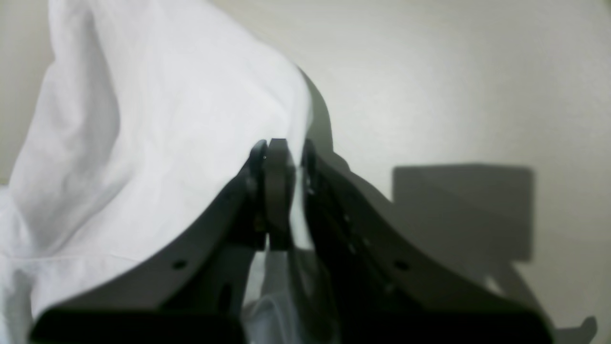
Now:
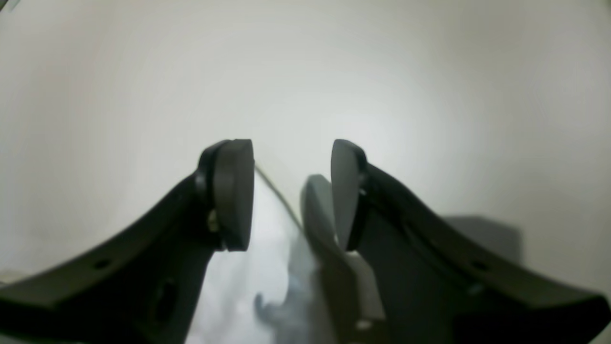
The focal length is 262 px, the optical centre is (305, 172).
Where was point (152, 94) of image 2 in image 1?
[89, 38]
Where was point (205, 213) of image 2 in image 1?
on the gripper
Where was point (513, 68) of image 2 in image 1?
out of view
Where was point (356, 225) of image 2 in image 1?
on the gripper
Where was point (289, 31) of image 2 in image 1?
out of view
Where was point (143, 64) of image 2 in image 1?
out of view
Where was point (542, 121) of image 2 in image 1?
out of view
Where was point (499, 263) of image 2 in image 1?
on the gripper
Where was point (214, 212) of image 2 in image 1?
on the gripper
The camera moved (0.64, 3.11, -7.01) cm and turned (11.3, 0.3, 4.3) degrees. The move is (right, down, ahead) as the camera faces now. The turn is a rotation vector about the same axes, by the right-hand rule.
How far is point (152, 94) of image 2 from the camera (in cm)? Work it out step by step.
In image 1: (89, 38)
Lens distortion: small
Without the rotation = (89, 38) rotated by (-11.3, -0.3, -4.3) degrees = (95, 112)
Shift in x = 95 - 152 = -57 px
Pixels from centre = 95 - 305 = -210 px
Depth = (focal length · move right - pixels from centre · move ahead) / shift = (262 · 0.64 - (-210) · (-7.01)) / (-57) = (167.68 - 1472.1) / (-57) = -1304.42 / (-57) = 22.9 cm
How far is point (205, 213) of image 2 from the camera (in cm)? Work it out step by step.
In image 1: it moves with the camera, so can't triangulate
Estimated depth ≈ 8.4 cm
